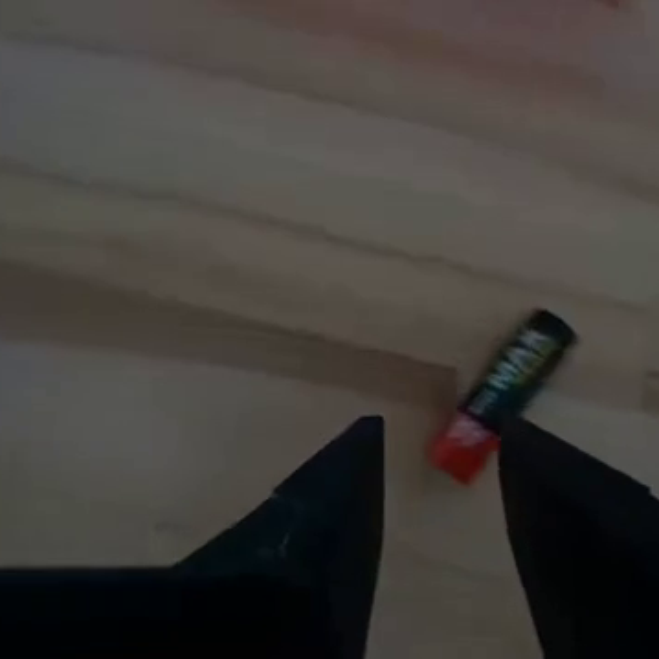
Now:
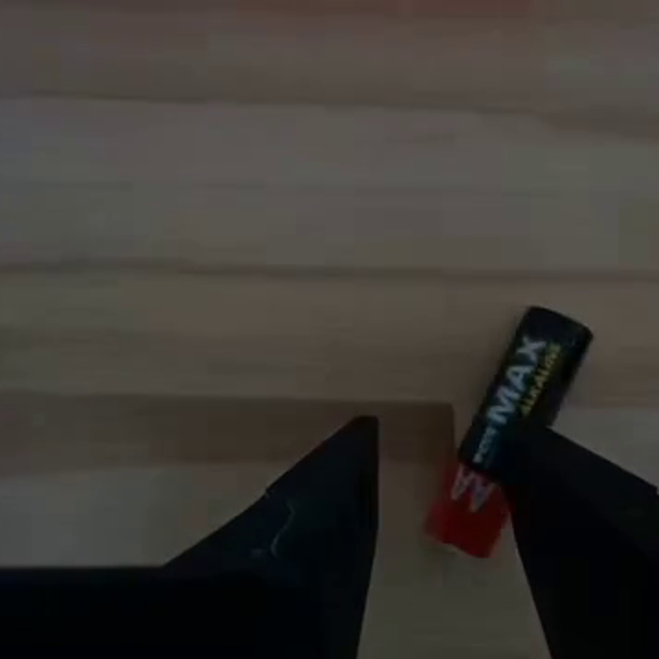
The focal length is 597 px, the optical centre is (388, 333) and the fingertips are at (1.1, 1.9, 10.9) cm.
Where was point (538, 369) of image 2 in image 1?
[535, 355]
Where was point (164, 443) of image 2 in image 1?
[231, 352]
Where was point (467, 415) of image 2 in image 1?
[469, 377]
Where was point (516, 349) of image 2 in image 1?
[519, 336]
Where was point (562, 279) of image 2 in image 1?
[558, 290]
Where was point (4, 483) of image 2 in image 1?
[100, 356]
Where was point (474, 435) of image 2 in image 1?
[473, 393]
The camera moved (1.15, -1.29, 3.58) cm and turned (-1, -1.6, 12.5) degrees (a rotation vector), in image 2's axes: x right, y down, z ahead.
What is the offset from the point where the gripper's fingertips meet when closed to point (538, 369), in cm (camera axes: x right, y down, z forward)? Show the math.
Match in image 1: (535, 355)
Lens distortion: small
Without the rotation = (535, 355) rotated by (1, 1.6, -12.5) degrees = (553, 310)
Disparity in y = 310 - 369 = -59 px
Pixels from centre = 310 - 333 = -23 px
Depth = (focal length × move down - pixels from centre × move ahead) / disparity = (597 × (-1.29) - (-23) × 3.58) / (-59) = (-770.13 - (-82.34)) / (-59) = -687.79 / (-59) = 11.7 cm
Right of the camera = (x - centre x) × depth / focal length = (538 - 388) × 11.7 / 597 = 2.9 cm
Down from the camera = (y - centre y) × depth / focal length = (369 - 333) × 11.7 / 597 = 0.7 cm
Offset = (right, down, depth) - fingertips = (2.9, 0.7, 11.7) - (1.1, 1.9, 10.9) = (1.8, -1.2, 0.8) cm
Would closing now pinch that exact spot? maybe
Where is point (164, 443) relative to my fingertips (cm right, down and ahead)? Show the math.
Match in image 1: (231, 352)
Lens distortion: small
Without the rotation = (231, 352) rotated by (1, 1.6, -12.5) degrees = (255, 373)
Disparity in x = 255 - 164 = 91 px
Pixels from centre = 255 - 388 = -133 px
Depth = (focal length × move right - pixels from centre × move ahead) / disparity = (597 × 1.15 - (-133) × 3.58) / 91 = (686.55 - (-476.14)) / 91 = 1162.69 / 91 = 12.8 cm
Right of the camera = (x - centre x) × depth / focal length = (164 - 388) × 12.8 / 597 = -4.8 cm
Down from the camera = (y - centre y) × depth / focal length = (443 - 333) × 12.8 / 597 = 2.4 cm
Offset = (right, down, depth) - fingertips = (-4.8, 2.4, 12.8) - (1.1, 1.9, 10.9) = (-5.9, 0.5, 1.9) cm
Would closing now pinch that exact spot? no
